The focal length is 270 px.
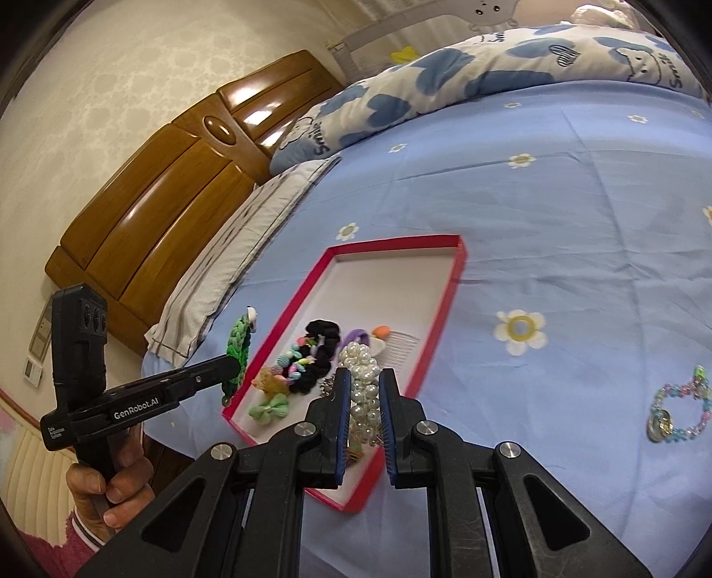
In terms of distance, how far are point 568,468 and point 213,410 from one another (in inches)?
16.88

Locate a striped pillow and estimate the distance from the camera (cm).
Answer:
(232, 262), 60.6 cm

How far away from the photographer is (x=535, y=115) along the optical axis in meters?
0.384

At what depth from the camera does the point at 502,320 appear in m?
0.218

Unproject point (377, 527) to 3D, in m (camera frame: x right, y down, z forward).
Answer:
(0.011, 0.165, 0.155)

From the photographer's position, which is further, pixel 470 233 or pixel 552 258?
pixel 470 233

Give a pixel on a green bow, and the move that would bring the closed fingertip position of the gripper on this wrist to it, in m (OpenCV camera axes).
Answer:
(269,407), offset (-0.100, 0.072, 0.140)

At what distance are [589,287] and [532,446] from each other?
147mm

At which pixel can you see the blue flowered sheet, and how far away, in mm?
(556,213), 244 mm

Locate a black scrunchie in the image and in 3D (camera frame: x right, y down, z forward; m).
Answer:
[324,349], at (-0.040, 0.046, 0.291)

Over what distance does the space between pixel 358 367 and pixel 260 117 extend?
1342 mm

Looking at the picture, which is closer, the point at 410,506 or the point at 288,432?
the point at 288,432

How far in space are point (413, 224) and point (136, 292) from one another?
0.913m

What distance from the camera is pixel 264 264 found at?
579 mm

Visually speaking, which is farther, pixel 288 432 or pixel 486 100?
pixel 486 100

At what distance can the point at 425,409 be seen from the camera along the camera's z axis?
0.207 m

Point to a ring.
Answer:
(678, 407)

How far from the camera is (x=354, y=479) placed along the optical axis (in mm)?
192

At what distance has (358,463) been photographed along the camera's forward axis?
0.201m

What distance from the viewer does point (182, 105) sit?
2.530 ft

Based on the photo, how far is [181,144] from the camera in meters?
0.766

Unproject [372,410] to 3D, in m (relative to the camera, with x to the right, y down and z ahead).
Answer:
(0.005, 0.046, 0.114)

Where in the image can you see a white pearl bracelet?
(361, 377)
